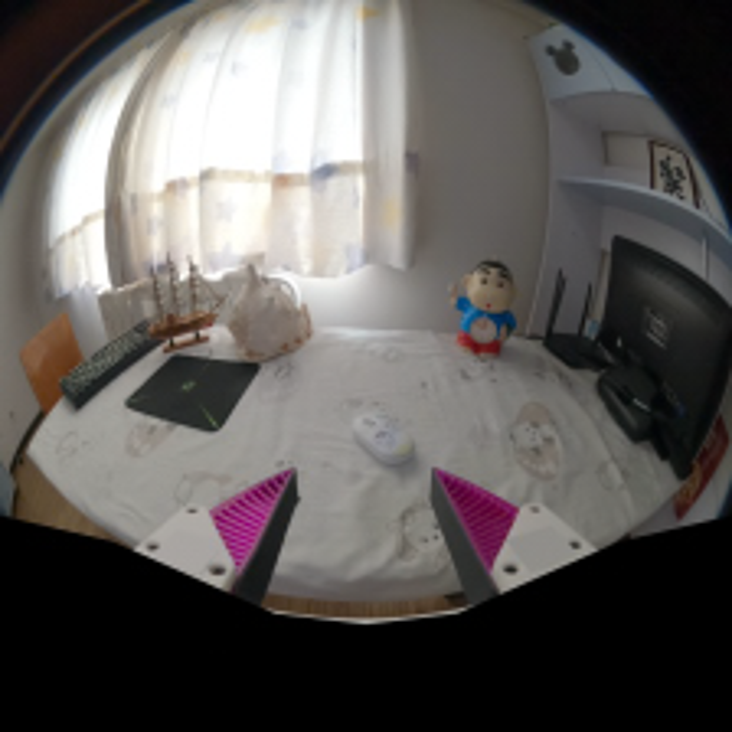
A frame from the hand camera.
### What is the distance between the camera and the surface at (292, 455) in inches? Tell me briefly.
Maybe 14.8 inches.

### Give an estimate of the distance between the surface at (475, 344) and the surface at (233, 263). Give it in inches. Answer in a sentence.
It comes to 30.9 inches.

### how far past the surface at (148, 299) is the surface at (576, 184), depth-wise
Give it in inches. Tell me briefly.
Roughly 3.9 inches.

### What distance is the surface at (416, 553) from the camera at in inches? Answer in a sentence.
That's 10.3 inches.

